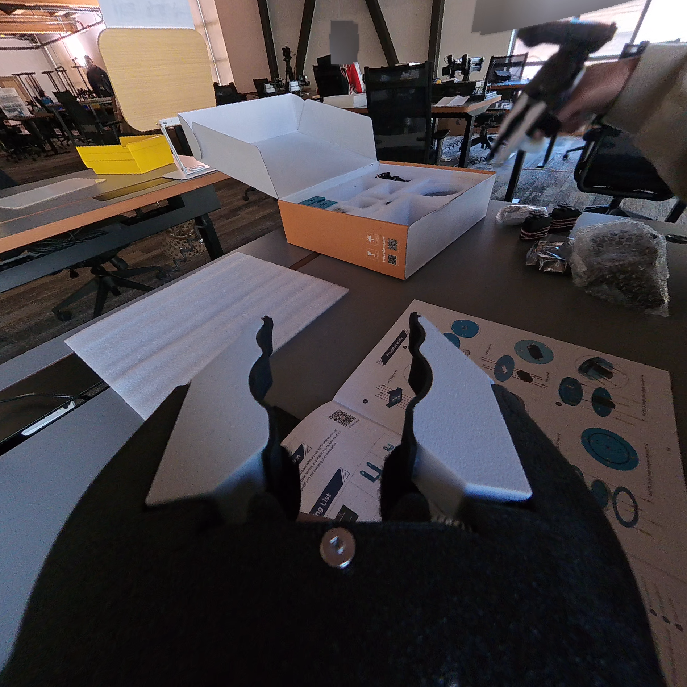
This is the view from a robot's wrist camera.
[request] If I'm looking through this camera, how far away is point (x=372, y=75), in m?
[reply] 1.897m.
[request] Compared with point (x=456, y=36), is point (x=450, y=192) farther from the camera?
[reply] Nope.
[request] which of point (x=99, y=204) and point (x=54, y=536) does the camera see from farther away
[reply] Point (x=99, y=204).
[request] camera to point (x=395, y=633) distance pls
Answer in m.
[reply] 0.041m.
[request] How far apart, point to point, are point (x=456, y=36) and point (x=275, y=86), in m?
[reply] 3.008m.
